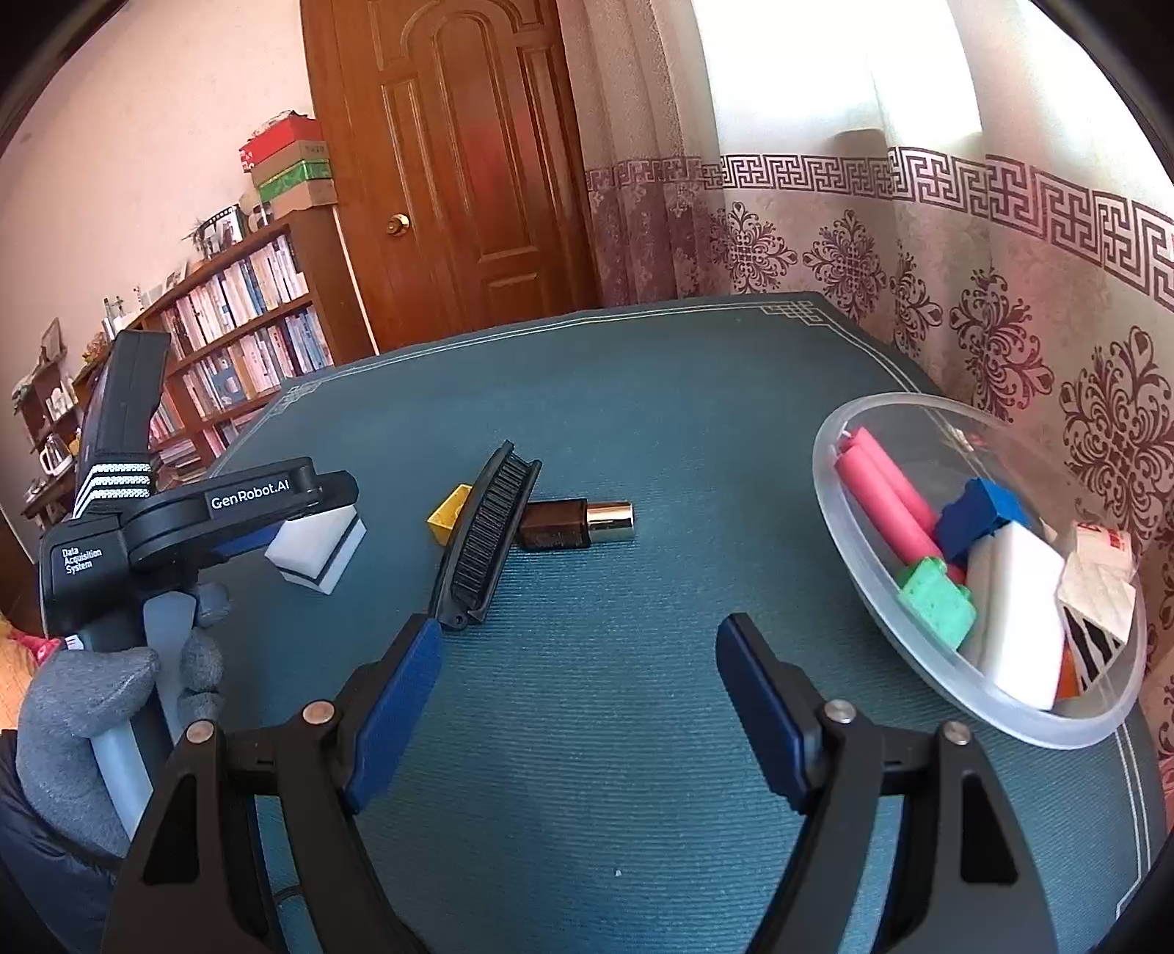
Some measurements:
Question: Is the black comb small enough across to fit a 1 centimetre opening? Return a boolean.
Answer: false

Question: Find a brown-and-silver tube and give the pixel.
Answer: x=577, y=522

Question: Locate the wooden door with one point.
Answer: x=470, y=161

